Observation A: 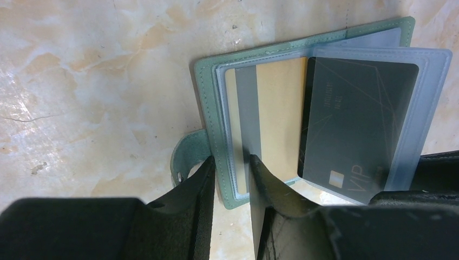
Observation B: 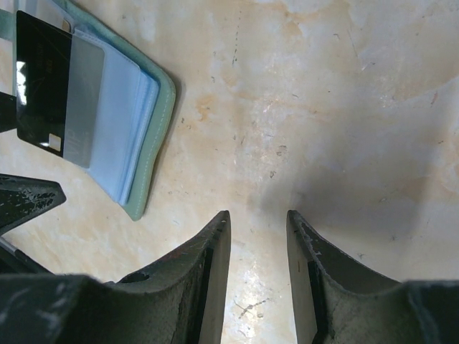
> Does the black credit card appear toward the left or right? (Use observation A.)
right
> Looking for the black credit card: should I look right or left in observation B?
left
